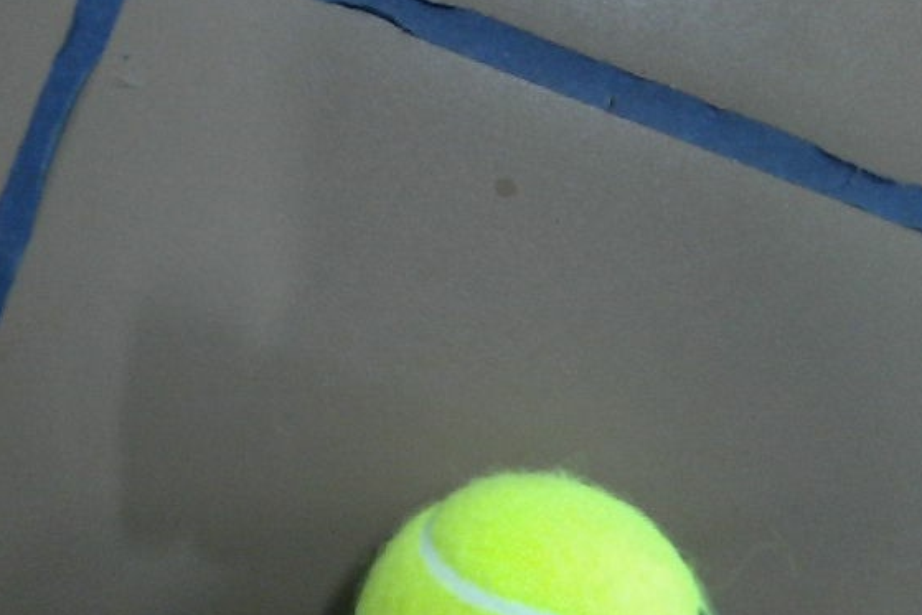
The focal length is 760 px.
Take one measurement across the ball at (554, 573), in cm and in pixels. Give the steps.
Actual span ≈ 5.7 cm
Endpoints: (368, 573), (691, 573)
Span in the image = 691 - 368 = 323 px
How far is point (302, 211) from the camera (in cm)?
16.9
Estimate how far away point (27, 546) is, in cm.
17.1
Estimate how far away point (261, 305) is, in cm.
17.0
